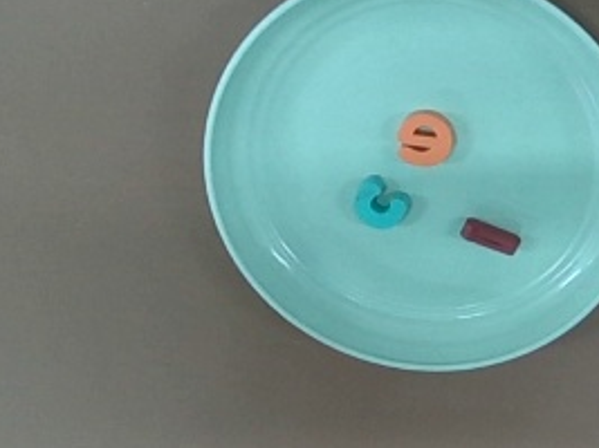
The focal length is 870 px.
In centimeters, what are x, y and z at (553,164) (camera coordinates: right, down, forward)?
(11.6, -2.7, 38.8)

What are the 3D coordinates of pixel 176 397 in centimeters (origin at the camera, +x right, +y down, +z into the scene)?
(-6.5, 9.6, 50.2)

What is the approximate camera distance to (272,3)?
0.391 m

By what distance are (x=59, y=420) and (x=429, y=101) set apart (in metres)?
0.288

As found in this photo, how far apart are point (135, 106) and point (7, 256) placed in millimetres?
115

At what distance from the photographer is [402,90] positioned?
0.391 m

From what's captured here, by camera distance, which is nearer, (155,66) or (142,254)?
(155,66)

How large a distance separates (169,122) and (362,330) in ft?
0.447

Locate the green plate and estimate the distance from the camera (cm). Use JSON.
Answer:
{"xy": [425, 34], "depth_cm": 37.7}

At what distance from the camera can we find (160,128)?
0.431 meters

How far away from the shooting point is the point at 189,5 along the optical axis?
15.74 inches

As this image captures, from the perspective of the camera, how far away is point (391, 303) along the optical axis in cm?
43.6

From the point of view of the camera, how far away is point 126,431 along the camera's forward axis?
0.521 m

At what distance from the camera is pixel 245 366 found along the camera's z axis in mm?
483

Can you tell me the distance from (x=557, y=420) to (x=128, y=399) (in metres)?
0.237

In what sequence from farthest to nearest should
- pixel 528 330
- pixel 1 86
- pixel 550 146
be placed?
1. pixel 1 86
2. pixel 528 330
3. pixel 550 146

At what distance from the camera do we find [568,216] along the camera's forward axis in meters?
0.395

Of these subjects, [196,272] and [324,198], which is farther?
[196,272]
